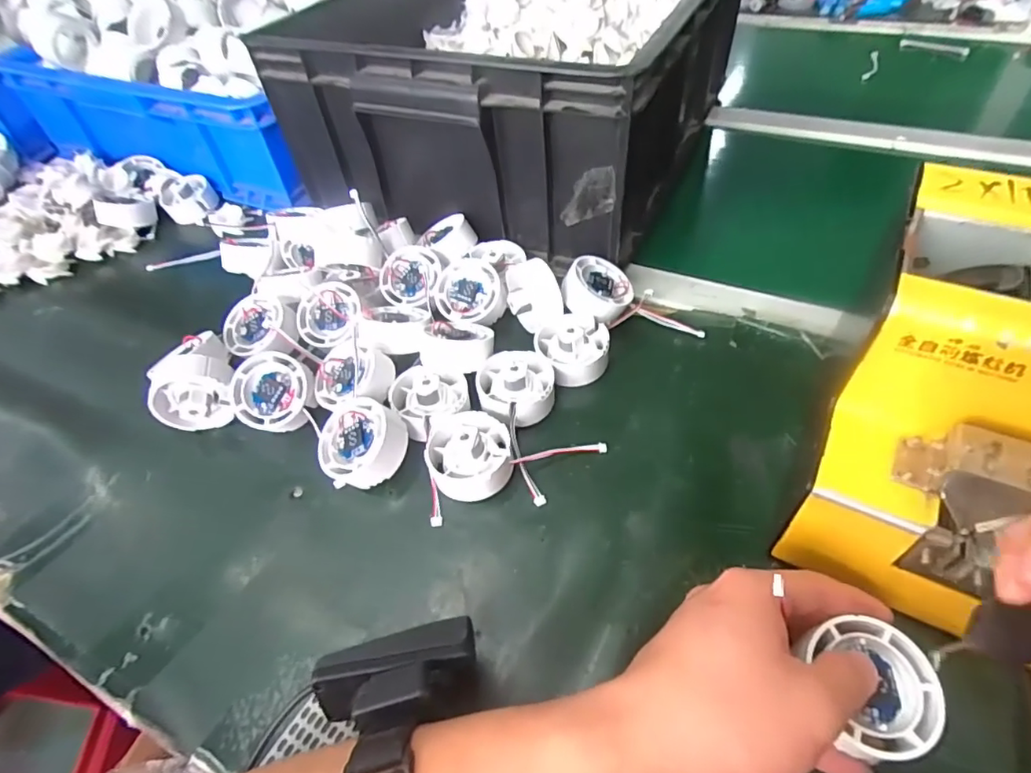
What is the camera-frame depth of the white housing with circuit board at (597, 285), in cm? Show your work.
Opposite edges: (564, 276), (633, 300)
Physical span across the line of sight ≈ 5.9 cm
Span in pixels = sqrt((633 - 564)^2 + (300 - 276)^2) = 73 px
Focal length ≈ 550 px
Distance from the camera = focal length * physical span / span in pixels = 550 * 5.9 / 73 = 44.5 cm
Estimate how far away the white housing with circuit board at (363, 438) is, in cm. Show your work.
Opposite edges: (362, 397), (362, 489)
Physical span across the line of sight ≈ 6.1 cm
Span in pixels = 489 - 397 = 92 px
Distance from the camera = focal length * physical span / span in pixels = 550 * 6.1 / 92 = 36.5 cm
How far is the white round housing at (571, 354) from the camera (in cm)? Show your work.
Opposite edges: (533, 344), (609, 344)
Physical span across the line of sight ≈ 5.7 cm
Span in pixels = 609 - 533 = 76 px
Distance from the camera = focal length * physical span / span in pixels = 550 * 5.7 / 76 = 41.2 cm
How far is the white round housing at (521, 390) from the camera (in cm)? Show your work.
Opposite edges: (475, 389), (554, 389)
Physical span across the line of sight ≈ 5.6 cm
Span in pixels = 554 - 475 = 79 px
Distance from the camera = focal length * physical span / span in pixels = 550 * 5.6 / 79 = 39.0 cm
